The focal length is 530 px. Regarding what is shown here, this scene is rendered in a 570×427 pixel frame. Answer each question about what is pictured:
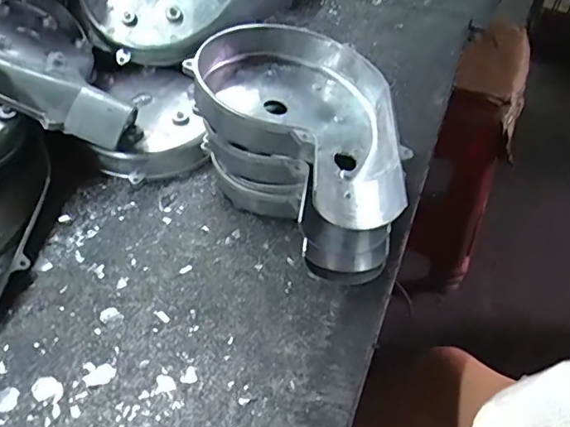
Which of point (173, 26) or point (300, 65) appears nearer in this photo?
point (300, 65)

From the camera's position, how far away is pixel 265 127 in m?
0.366

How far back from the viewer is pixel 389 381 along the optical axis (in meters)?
0.562

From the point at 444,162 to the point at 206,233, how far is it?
2.267ft

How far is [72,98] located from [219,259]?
0.172 metres

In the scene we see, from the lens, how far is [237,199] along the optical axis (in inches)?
17.37

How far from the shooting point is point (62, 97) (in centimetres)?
41.5

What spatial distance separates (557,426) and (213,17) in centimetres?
42.8

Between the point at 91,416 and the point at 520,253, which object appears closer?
the point at 91,416

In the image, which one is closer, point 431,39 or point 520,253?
point 431,39

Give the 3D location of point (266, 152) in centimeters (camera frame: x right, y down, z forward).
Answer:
(-1.4, -4.4, 38.5)

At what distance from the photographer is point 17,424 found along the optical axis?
33.2 cm

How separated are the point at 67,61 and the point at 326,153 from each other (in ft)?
0.777

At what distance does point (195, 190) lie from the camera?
47.1cm

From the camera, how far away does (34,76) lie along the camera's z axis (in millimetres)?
410

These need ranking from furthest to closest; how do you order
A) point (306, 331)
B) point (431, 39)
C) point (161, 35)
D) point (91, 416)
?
point (431, 39) > point (161, 35) > point (306, 331) > point (91, 416)

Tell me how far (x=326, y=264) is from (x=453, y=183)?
0.738 meters

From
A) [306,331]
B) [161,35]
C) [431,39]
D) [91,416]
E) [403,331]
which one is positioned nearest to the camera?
[91,416]

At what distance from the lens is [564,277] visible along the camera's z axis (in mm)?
1082

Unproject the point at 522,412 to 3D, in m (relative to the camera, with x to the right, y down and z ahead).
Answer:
(0.112, 0.094, 0.252)

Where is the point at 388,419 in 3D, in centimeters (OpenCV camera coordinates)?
(10.9, 21.7, 55.9)

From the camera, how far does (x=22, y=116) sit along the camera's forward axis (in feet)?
1.364

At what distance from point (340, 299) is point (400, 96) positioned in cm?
25.0
